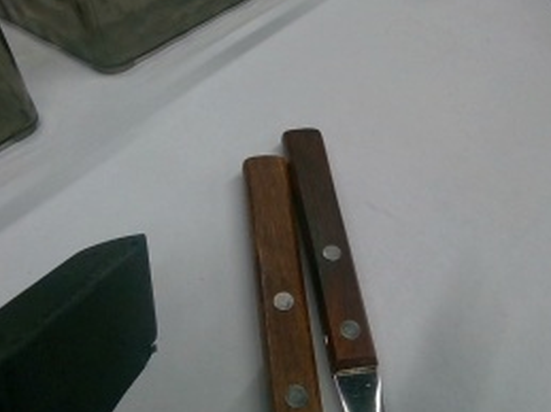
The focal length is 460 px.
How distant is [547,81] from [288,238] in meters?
0.182

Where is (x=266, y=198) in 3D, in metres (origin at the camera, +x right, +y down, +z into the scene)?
(-0.002, -0.002, 0.158)

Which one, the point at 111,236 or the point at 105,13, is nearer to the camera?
the point at 111,236

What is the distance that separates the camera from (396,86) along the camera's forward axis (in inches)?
8.77

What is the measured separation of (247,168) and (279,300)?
0.054 metres

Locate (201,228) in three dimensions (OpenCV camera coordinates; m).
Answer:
(-0.025, 0.008, 0.162)

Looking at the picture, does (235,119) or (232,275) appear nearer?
(232,275)

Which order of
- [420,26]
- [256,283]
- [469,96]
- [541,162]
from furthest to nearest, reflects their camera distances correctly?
[420,26], [469,96], [541,162], [256,283]

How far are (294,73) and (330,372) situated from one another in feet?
0.485

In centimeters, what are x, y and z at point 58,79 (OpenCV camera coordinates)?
(-9.4, -5.5, 21.4)

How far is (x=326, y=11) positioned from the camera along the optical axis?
0.267 metres

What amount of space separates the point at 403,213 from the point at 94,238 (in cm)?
10.8

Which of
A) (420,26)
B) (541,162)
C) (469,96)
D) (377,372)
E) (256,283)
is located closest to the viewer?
(377,372)

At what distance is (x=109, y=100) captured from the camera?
0.675ft

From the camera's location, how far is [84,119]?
0.647ft

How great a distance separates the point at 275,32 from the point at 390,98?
7.5 cm

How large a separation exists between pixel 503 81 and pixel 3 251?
0.232 meters

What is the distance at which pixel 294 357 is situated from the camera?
0.122 metres

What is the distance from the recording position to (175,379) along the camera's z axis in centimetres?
12.8

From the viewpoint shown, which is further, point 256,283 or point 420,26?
point 420,26

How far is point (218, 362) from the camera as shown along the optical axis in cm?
13.2

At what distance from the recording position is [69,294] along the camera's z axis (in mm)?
70

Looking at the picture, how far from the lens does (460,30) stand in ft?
0.858
